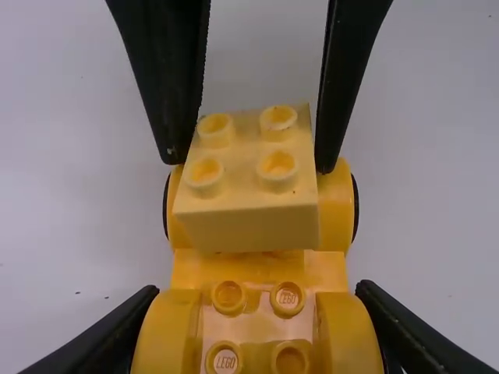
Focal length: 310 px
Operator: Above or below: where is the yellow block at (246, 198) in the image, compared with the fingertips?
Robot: In the image, the yellow block at (246, 198) is above the fingertips.
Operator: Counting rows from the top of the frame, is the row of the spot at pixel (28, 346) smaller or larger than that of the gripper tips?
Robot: The row number is larger for the spot at pixel (28, 346).
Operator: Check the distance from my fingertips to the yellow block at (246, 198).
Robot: About 4.2 centimeters straight-line.
